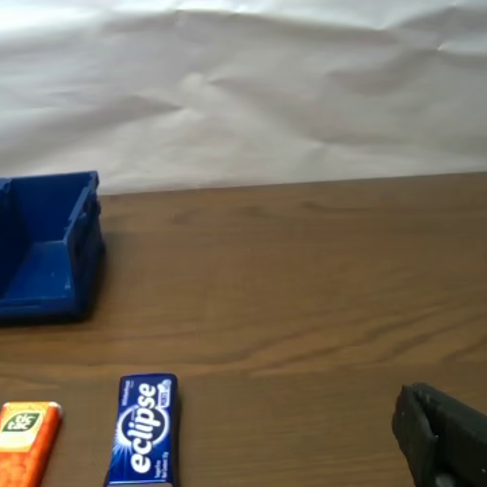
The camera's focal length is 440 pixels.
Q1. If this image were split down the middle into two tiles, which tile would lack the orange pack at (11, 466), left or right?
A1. right

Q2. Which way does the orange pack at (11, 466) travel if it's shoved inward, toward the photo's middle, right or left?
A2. right

